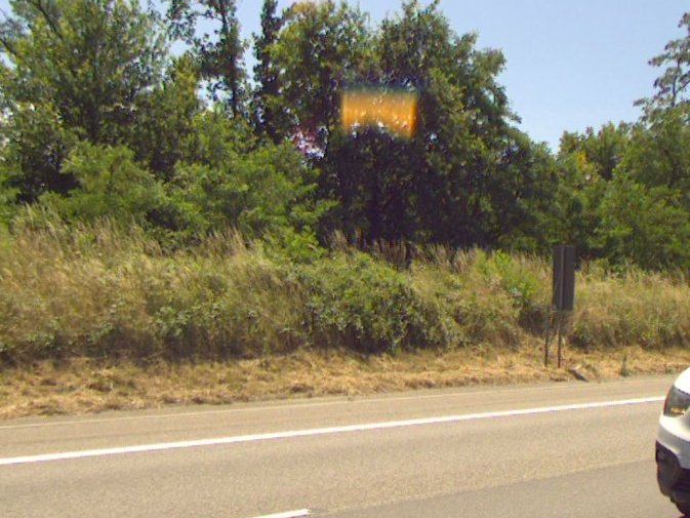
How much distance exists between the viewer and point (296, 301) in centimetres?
2088

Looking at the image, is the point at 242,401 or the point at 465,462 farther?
the point at 242,401

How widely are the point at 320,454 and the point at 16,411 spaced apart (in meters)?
5.62

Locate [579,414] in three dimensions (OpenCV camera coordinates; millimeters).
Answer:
(3296, 2126, 14413)

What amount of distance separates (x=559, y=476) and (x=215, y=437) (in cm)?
462

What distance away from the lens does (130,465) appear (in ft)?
31.4

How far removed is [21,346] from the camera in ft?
52.8

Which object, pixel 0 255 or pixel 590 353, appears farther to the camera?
pixel 590 353

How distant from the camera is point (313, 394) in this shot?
1745 cm

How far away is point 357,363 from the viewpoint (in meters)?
19.9

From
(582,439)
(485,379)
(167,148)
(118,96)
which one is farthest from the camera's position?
(167,148)

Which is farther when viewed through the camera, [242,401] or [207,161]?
[207,161]

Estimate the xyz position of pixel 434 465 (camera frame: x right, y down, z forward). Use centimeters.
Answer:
(85, 188, 962)

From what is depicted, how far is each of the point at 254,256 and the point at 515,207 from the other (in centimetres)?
1992

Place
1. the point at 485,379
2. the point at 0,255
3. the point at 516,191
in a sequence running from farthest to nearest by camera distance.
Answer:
the point at 516,191, the point at 485,379, the point at 0,255

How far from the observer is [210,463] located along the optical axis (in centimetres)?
969

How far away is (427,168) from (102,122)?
10.4m

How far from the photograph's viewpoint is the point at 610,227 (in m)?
42.3

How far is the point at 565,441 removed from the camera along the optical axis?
1151 cm

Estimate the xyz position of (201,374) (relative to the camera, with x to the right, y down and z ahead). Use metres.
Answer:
(-2.48, 1.93, 17.39)

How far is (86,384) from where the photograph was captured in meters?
15.9

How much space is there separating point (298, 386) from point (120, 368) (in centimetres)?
319

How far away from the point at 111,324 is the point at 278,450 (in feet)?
24.7
